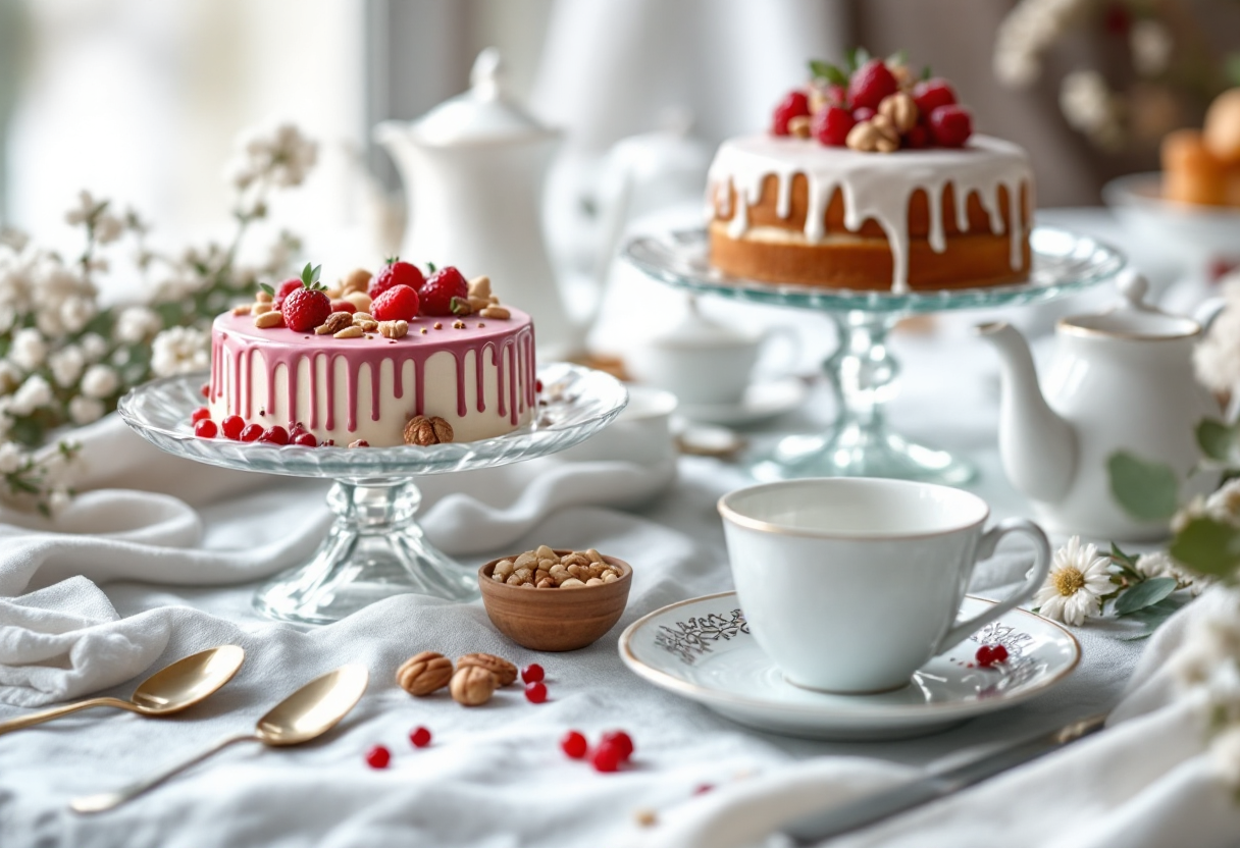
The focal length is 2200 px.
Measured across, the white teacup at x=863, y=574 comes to 0.075 m.
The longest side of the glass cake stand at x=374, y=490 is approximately 0.206 m.
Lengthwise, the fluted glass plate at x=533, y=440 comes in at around 0.194 m.
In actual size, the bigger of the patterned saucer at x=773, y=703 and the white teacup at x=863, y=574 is the patterned saucer.
